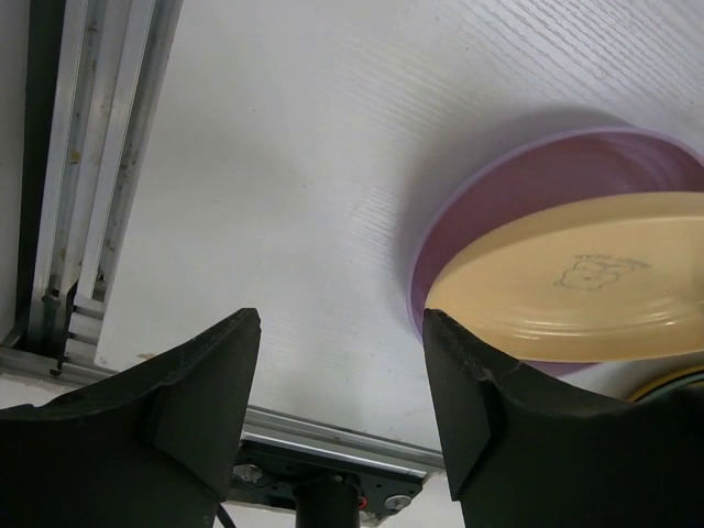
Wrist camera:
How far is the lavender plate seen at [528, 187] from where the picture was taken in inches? 9.8 inches
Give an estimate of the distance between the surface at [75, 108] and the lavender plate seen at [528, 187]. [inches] 10.5 inches
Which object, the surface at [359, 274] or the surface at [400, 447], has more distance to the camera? The surface at [400, 447]
